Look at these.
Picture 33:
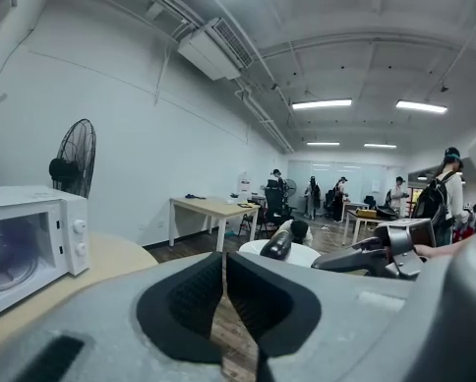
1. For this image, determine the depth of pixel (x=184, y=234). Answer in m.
Approximately 2.44 m.
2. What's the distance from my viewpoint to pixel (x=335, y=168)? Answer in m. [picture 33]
Roughly 5.83 m from the viewpoint.
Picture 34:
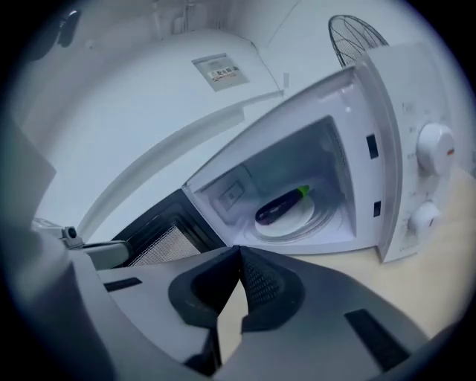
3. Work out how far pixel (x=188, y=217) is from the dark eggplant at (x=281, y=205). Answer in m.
Estimated: 0.23 m.
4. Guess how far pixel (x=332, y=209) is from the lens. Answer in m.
Close to 0.20 m.
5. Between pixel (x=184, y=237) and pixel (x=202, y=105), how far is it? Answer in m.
1.09 m or so.
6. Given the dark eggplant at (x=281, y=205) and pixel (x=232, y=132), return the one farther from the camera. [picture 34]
Pixel (x=232, y=132) is further.
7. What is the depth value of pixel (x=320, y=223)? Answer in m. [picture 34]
The camera is 0.20 m from pixel (x=320, y=223).
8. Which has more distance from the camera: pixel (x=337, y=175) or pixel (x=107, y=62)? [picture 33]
Pixel (x=337, y=175) lies farther out.
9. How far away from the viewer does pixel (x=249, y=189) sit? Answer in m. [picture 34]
Estimated at 0.46 m.
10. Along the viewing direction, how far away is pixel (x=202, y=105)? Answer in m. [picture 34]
About 0.84 m.
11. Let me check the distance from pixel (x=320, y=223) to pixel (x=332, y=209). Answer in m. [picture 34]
Approximately 0.05 m.
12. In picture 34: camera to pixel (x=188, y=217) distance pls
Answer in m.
Pixel (x=188, y=217) sits about 0.26 m away.
